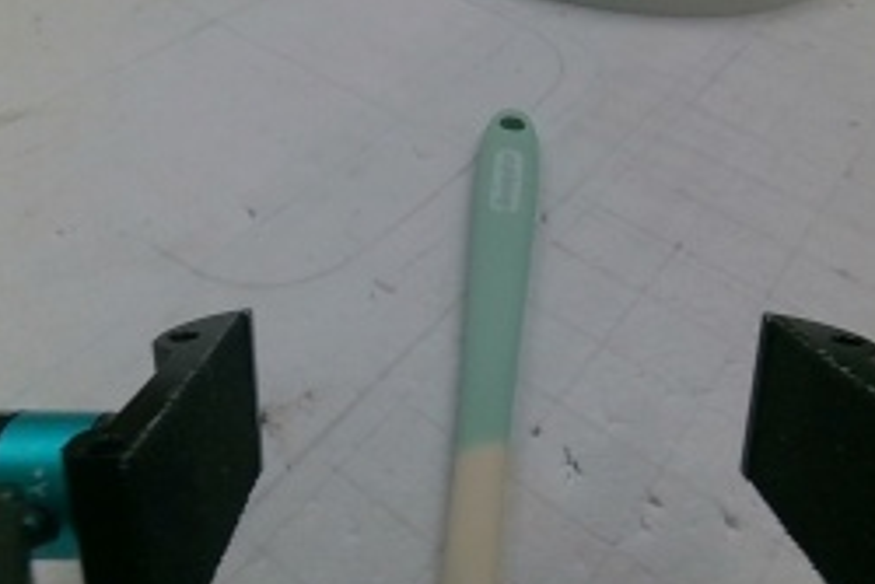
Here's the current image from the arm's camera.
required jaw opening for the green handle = 1.2 cm
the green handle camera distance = 18.4 cm
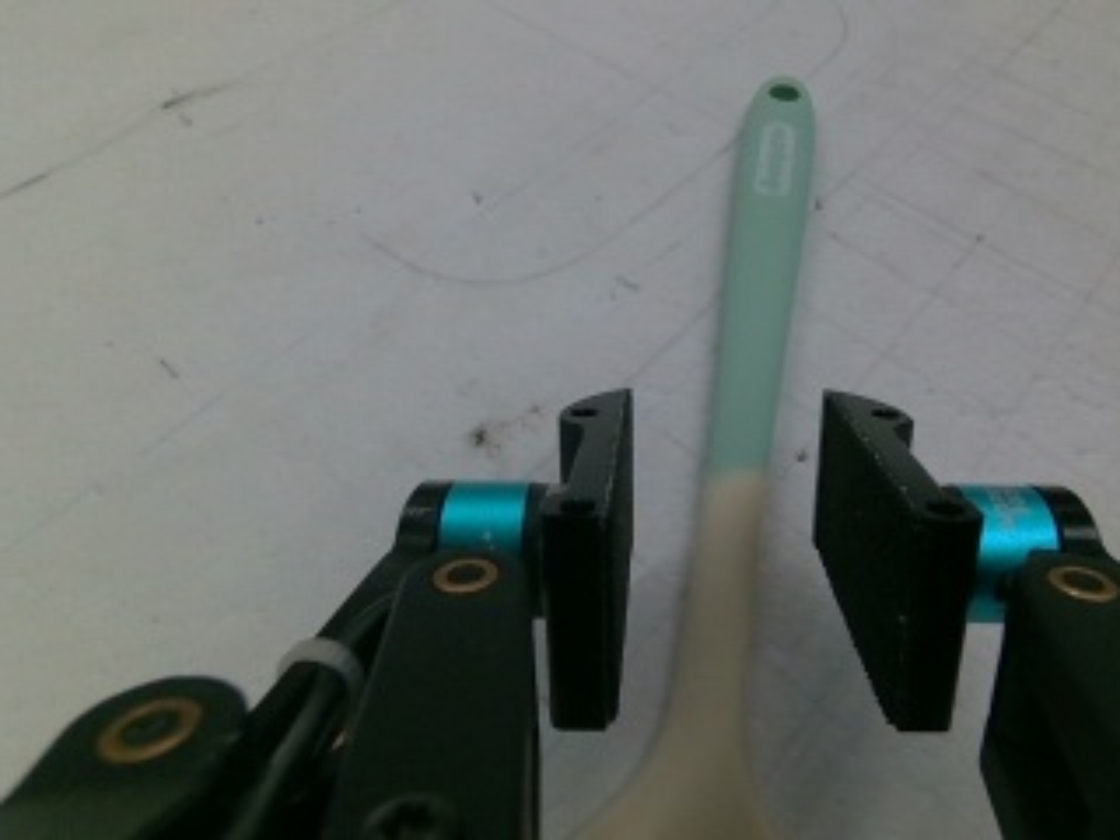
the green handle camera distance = 15.9 cm
